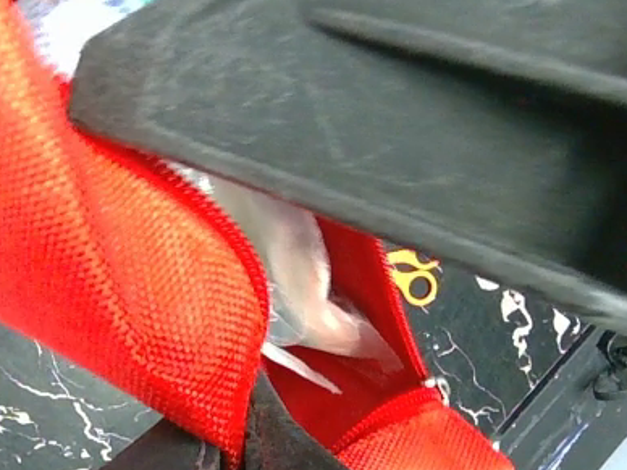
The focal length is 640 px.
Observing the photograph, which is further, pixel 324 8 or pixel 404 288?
pixel 404 288

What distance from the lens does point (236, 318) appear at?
0.093 metres

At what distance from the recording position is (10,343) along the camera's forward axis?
0.313 metres

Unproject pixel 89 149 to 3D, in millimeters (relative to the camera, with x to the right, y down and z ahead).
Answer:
(-32, -12, 88)

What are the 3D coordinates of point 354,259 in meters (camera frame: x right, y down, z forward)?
(0.010, 0.006, 0.160)

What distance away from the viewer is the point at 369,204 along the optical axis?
0.278 feet

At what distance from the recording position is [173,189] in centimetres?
9.5

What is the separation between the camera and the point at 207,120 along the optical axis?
88 mm

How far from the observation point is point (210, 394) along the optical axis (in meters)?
0.090

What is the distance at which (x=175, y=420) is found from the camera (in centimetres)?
9.2

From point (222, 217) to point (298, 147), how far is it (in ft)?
0.063

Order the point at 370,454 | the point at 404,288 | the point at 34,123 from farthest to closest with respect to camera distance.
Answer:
the point at 404,288
the point at 370,454
the point at 34,123

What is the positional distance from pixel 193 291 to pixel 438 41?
0.154ft

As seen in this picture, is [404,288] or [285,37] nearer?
[285,37]

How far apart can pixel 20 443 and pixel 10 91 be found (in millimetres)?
298

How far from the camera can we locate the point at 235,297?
9.4 cm

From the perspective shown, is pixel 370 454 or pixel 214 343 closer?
pixel 214 343

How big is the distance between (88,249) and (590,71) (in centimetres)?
6.6

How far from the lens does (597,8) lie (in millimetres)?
83

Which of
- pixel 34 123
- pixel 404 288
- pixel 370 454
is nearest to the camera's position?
pixel 34 123

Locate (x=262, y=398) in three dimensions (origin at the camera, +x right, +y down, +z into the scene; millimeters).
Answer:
(-9, 30, 114)

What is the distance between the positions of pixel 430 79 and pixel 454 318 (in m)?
0.395

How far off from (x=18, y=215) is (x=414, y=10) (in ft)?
0.195
